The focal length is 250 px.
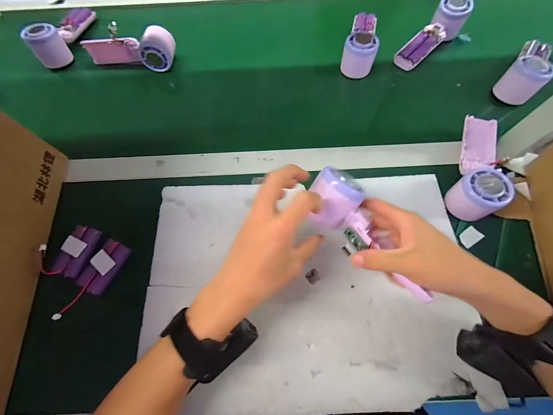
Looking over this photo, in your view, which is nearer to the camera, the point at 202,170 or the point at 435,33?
the point at 202,170

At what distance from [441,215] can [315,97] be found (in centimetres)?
40.9

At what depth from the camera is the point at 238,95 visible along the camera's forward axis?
0.594 metres

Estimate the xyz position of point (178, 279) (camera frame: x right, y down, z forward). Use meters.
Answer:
(-0.126, 0.093, 0.325)

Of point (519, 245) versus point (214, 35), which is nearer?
point (519, 245)

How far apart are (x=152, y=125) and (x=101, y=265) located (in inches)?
15.37

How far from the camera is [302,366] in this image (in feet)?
0.943

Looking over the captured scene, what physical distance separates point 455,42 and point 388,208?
460 mm

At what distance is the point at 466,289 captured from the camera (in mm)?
219

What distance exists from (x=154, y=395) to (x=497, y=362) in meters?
0.313

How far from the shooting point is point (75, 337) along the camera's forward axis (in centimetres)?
39.4

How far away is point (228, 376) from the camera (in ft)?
0.944

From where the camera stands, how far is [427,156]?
1.257 feet

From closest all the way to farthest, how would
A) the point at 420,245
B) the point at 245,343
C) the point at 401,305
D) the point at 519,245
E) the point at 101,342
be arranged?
1. the point at 420,245
2. the point at 245,343
3. the point at 401,305
4. the point at 519,245
5. the point at 101,342

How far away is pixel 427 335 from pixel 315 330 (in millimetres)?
130

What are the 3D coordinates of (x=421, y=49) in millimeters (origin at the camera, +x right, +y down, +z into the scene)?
(265, -288, 459)

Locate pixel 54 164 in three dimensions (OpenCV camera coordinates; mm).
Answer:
(-333, -64, 378)

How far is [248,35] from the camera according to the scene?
56.7 cm

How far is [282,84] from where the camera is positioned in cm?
61.1

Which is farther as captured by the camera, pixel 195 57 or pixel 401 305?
pixel 195 57

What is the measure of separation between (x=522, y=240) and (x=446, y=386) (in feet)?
0.729

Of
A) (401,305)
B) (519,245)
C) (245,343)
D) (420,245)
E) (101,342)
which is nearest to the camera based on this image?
(420,245)

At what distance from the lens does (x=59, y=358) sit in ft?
1.198
